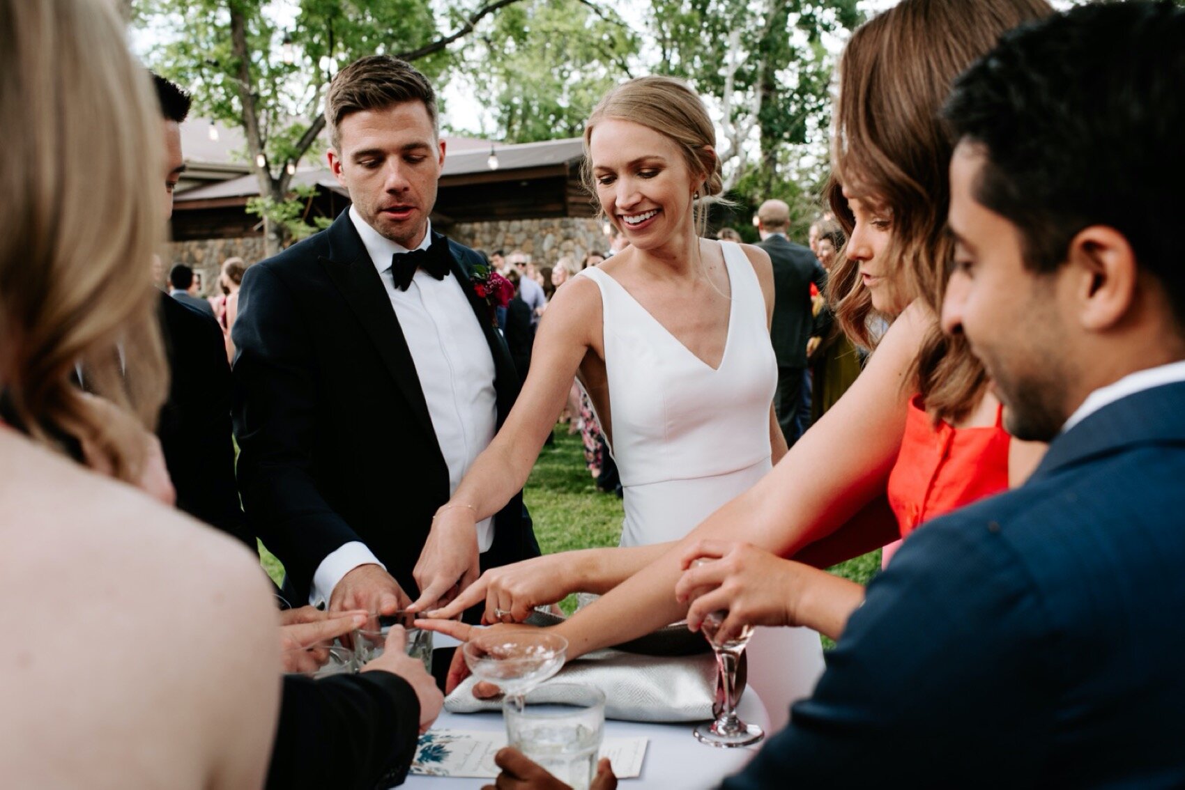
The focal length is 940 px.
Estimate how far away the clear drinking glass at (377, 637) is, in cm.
168.5
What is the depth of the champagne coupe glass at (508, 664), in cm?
159.2
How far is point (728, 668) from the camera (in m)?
1.641
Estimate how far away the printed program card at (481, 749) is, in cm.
157.3
